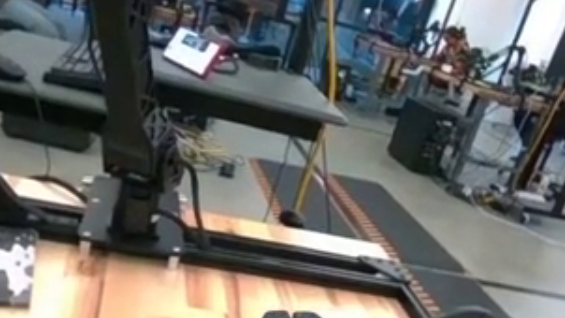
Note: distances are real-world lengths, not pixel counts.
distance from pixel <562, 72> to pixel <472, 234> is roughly one hundred twenty-seven centimetres
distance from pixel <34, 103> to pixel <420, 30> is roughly four hundred sixty centimetres
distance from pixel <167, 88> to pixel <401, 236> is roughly two hundred seventy-one centimetres
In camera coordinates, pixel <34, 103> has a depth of one hundred eight centimetres.
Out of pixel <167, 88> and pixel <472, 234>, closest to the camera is pixel <167, 88>.
